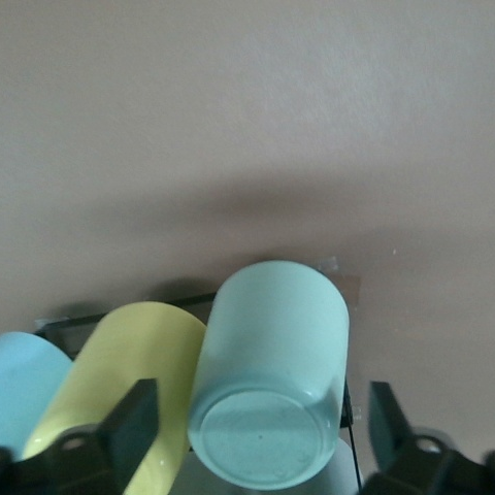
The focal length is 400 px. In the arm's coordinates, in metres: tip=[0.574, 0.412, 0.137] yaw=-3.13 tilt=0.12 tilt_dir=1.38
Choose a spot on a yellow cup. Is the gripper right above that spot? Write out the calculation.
Yellow cup: pixel (144, 339)
Going straight down, the gripper lands at: (267, 394)
Error right in the picture: about -0.058 m
Error up in the picture: about 0.013 m
Picture right, in the arm's axes = (cos(yaw), sin(yaw)) = (cos(-3.13), sin(-3.13)) = (-1.000, -0.012)
Picture up, in the arm's axes = (-sin(yaw), cos(yaw)) = (0.012, -1.000)
Move = error right * picture right + error up * picture up = -0.058 * (-1.000, -0.012) + 0.013 * (0.012, -1.000) = (0.058, -0.012) m
Target = tip + move = (0.574, 0.412) + (0.058, -0.012) = (0.632, 0.400) m
Distance to move = sqrt(0.058^2 + (-0.012)^2) = 0.059 m
Lined up (within 0.02 m)? 0.059 >= 0.02, so no
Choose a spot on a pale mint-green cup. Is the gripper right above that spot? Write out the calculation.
Pale mint-green cup: pixel (271, 368)
Going straight down, the gripper lands at: (267, 394)
Error right in the picture: about 0.003 m
Error up in the picture: about 0.016 m
Picture right, in the arm's axes = (cos(yaw), sin(yaw)) = (cos(-3.13), sin(-3.13)) = (-1.000, -0.012)
Picture up, in the arm's axes = (-sin(yaw), cos(yaw)) = (0.012, -1.000)
Move = error right * picture right + error up * picture up = 0.003 * (-1.000, -0.012) + 0.016 * (0.012, -1.000) = (-0.003, -0.016) m
Target = tip + move = (0.574, 0.412) + (-0.003, -0.016) = (0.571, 0.396) m
Distance to move = sqrt((-0.003)^2 + (-0.016)^2) = 0.016 m
Lined up (within 0.02 m)? 0.016 < 0.02, so yes
